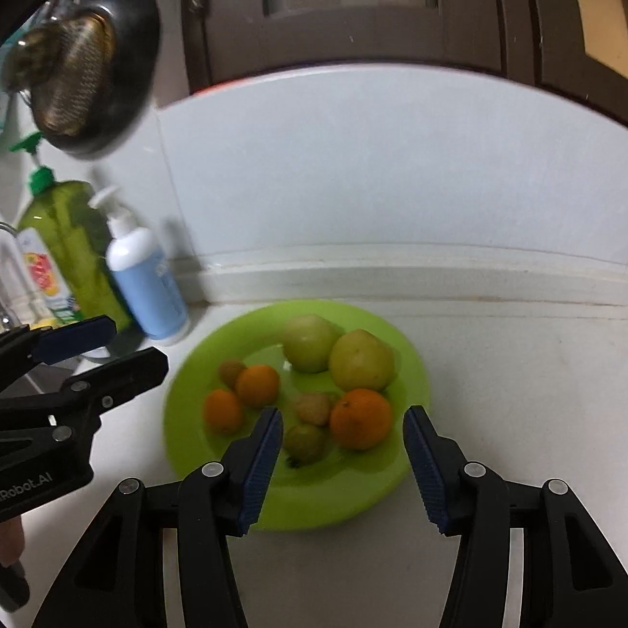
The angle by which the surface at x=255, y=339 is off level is 26 deg.
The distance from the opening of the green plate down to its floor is 0.6in.
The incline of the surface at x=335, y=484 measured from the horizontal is 18 deg.
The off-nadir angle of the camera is 51 deg.
